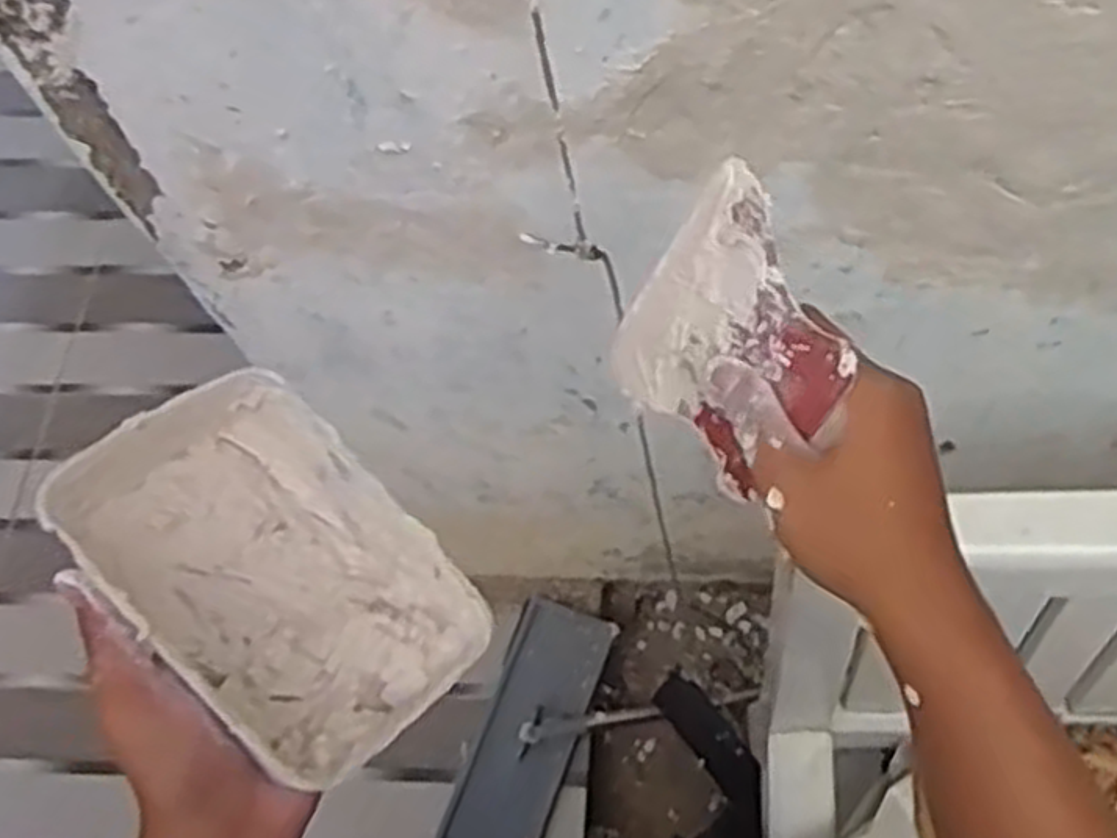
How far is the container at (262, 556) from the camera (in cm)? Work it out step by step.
Edges: (113, 429), (412, 725)
Real span ≈ 18.3 cm
Span in pixels = √((412 - 113)² + (725 - 429)²) = 421 px
Focal length ≈ 1100 px
Depth = focal length · real span / span in pixels = 1100 · 18.3 / 421 = 47.8 cm
